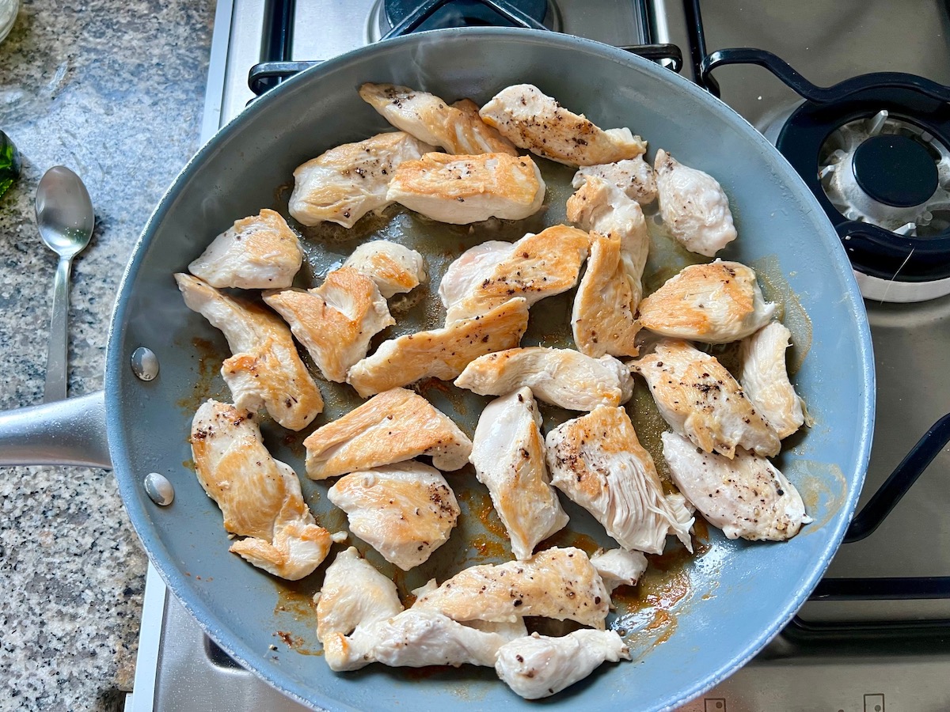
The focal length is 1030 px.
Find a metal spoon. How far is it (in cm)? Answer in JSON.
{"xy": [66, 243], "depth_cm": 55.6}
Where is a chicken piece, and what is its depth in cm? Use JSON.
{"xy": [526, 590], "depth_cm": 47.4}
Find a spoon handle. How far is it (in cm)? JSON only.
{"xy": [58, 335], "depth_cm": 53.9}
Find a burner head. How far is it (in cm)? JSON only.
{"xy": [894, 170], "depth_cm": 51.5}
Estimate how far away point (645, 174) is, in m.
0.55
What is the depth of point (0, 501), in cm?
52.1
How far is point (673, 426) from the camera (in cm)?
51.6
